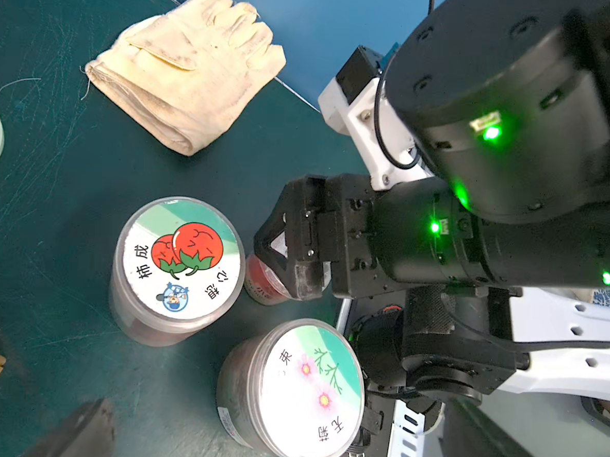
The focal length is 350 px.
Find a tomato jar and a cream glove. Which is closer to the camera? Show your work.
Tomato jar: at (178, 272), depth ≈ 21.7 cm
Cream glove: at (188, 64), depth ≈ 37.5 cm
Comparison: 21.7 < 37.5
Answer: tomato jar
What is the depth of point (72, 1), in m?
0.354
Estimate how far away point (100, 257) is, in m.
0.277
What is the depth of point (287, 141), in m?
0.417
